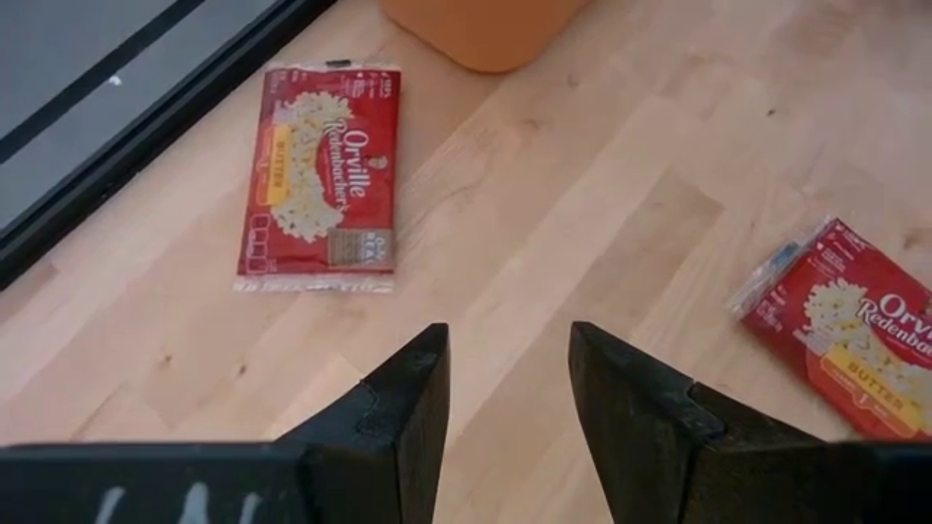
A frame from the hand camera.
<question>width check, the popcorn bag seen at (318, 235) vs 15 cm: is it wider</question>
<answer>nope</answer>
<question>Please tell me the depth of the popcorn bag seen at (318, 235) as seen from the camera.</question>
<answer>Estimated at 0.317 m.</answer>
